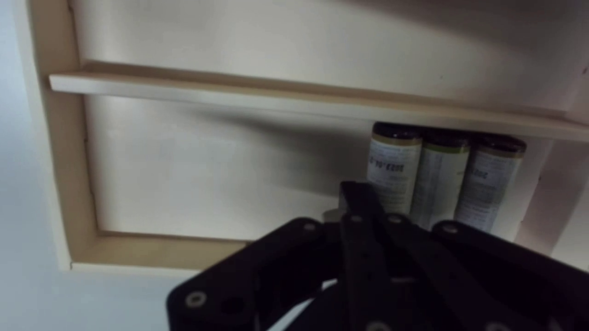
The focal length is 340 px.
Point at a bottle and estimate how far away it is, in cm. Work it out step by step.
Location: (392, 170)
Endpoints: (367, 165), (416, 172)
Size in pixels = √((416 - 367)² + (172 - 165)²) = 49 px
True size ≈ 2.3 cm
Distance = focal length × true size / size in pixels = 340 × 2.3 / 49 = 16.0 cm
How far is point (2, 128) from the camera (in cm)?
16.2
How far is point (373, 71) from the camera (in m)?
0.163
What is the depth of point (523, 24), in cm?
16.0
